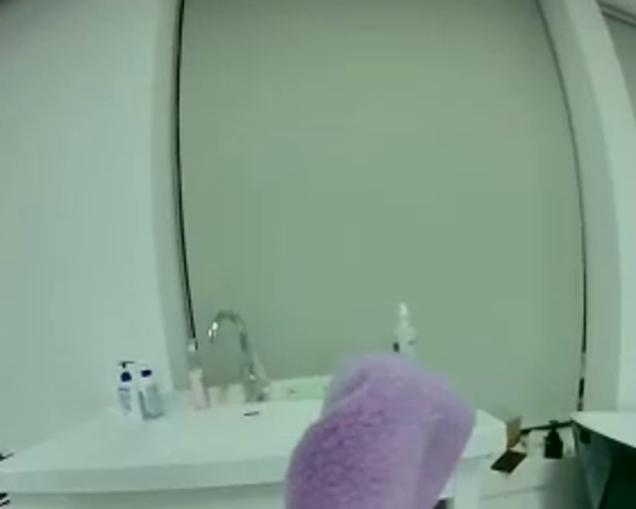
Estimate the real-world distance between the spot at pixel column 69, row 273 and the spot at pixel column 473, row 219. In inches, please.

About 55 inches, straight-line.

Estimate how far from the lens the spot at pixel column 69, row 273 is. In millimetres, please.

Around 1012 millimetres.

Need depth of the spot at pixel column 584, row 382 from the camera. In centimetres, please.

Around 114 centimetres.

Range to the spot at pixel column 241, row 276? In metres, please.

The spot at pixel column 241, row 276 sits about 1.19 metres away.

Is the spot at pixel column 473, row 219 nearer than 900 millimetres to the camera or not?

No

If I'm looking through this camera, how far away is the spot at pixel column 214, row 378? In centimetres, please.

The depth is 112 centimetres.

